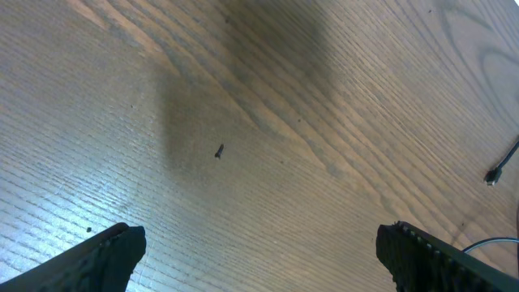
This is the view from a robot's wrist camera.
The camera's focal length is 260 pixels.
(1) Is the small plug seen at column 492, row 175 to the gripper's left or to its right?
Solution: right
(2) Approach-axis distance from fingertips to the small plug seen at column 492, row 175, please.
Solution: ~0.230 m
